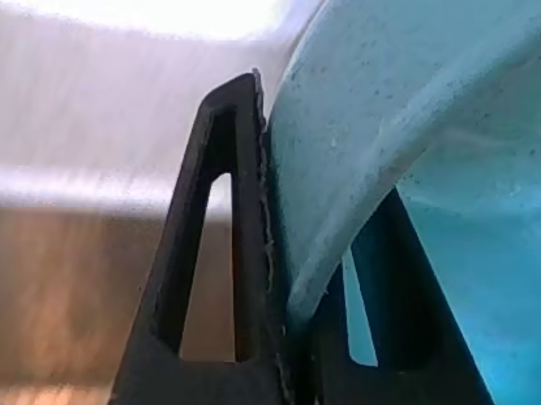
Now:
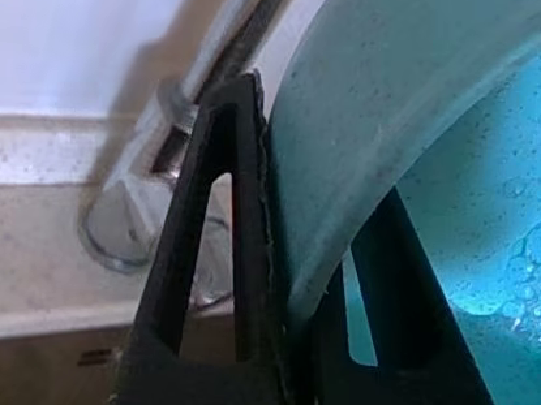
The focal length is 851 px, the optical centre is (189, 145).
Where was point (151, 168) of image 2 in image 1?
hidden
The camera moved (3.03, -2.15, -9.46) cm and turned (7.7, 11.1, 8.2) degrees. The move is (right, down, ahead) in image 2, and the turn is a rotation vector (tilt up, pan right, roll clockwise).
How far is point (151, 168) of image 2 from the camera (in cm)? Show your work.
Match in image 1: hidden, so can't triangulate
Depth by eye ≈ 48.0 cm
